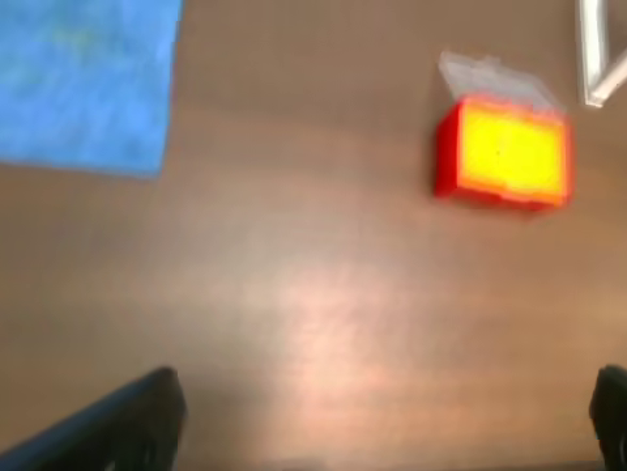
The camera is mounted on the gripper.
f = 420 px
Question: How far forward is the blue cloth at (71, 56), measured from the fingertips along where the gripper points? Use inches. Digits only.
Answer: 11.3

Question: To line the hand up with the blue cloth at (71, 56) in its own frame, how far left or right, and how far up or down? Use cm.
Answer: left by 27.1, up by 5.2

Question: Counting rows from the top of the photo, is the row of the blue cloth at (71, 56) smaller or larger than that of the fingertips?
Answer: smaller

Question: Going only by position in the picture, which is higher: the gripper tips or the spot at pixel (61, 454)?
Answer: the gripper tips

